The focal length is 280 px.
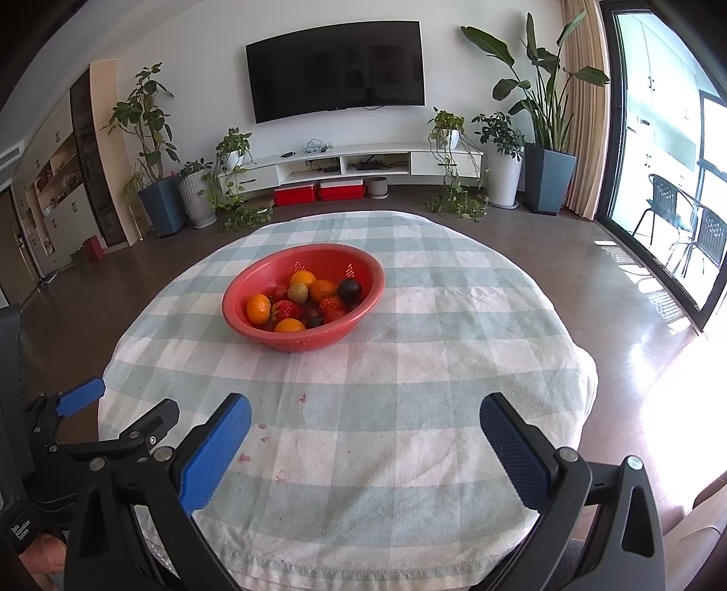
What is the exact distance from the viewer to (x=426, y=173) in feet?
5.77

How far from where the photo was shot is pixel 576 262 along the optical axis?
4.265 ft

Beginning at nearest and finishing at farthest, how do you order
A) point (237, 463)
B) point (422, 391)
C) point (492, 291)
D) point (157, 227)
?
point (237, 463), point (422, 391), point (492, 291), point (157, 227)

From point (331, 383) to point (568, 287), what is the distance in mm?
1394

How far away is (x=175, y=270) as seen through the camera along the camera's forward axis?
158.3 centimetres

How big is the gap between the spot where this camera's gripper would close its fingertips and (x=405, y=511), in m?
0.13

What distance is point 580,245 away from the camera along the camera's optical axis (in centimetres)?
144.5

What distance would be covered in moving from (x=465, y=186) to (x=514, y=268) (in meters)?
1.85

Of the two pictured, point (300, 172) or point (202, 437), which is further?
point (300, 172)

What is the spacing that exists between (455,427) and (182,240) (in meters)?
2.49

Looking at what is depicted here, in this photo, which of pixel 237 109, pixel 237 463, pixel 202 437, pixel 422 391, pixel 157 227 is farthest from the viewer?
pixel 157 227

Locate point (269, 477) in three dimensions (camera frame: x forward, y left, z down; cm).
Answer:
(20.4, 8.3, 14.1)

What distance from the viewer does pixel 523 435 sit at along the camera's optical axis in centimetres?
7.7

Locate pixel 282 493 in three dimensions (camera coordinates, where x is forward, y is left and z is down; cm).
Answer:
(19.3, 6.8, 14.9)

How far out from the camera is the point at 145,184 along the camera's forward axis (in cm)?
184.8

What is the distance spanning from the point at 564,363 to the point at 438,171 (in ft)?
6.06

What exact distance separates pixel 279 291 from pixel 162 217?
2490 millimetres

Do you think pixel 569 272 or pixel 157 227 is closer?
pixel 569 272

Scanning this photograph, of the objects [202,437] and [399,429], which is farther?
[399,429]

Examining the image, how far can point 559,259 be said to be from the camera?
4.361ft

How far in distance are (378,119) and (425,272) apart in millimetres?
2029

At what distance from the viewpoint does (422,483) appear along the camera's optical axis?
0.19 metres

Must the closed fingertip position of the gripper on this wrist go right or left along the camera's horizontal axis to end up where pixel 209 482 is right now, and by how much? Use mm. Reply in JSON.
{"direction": "left", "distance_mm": 53}

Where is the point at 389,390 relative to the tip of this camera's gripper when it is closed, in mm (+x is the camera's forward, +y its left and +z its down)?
(140, -24, 38)

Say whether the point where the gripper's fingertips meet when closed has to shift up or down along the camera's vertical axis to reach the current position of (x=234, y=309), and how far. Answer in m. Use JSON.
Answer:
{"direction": "up", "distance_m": 0.044}

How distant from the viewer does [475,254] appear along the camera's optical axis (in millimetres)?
453

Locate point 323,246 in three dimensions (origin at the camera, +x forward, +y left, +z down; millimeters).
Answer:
(391, 59, -101)
